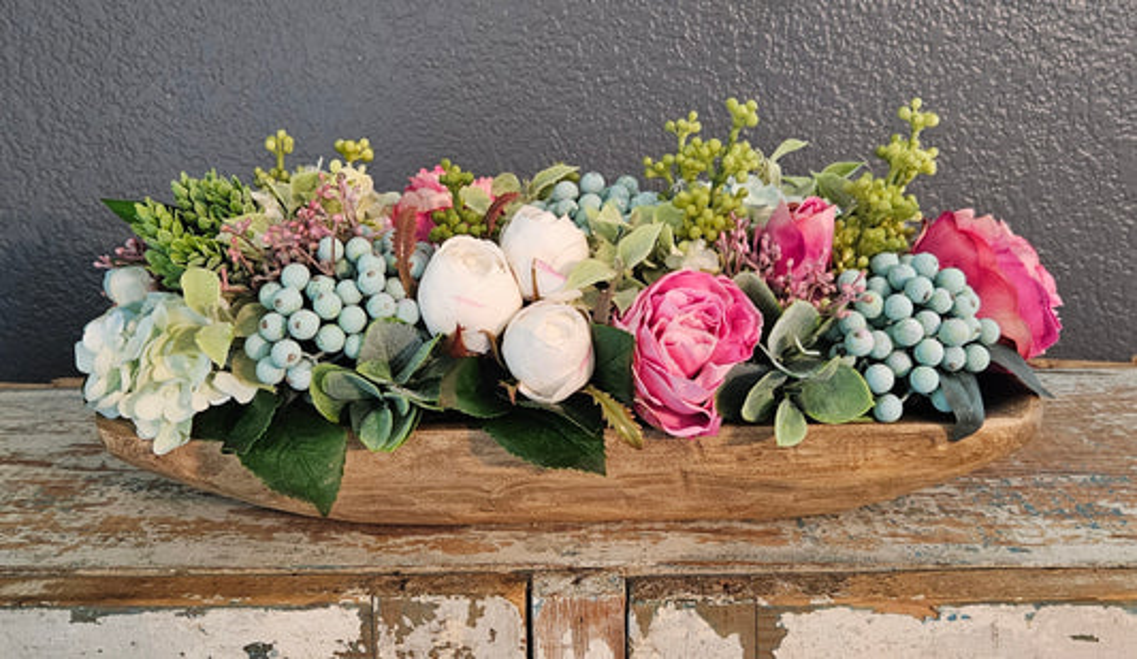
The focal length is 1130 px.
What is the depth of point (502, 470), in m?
0.626
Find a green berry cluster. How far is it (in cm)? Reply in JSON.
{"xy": [886, 197], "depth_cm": 64.5}
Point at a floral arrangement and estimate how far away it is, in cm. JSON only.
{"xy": [553, 303], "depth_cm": 60.7}
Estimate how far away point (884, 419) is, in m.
0.626
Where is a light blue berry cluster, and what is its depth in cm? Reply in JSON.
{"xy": [329, 308], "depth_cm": 61.2}
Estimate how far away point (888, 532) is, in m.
0.658
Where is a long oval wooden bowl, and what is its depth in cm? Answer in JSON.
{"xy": [630, 478], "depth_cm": 63.1}
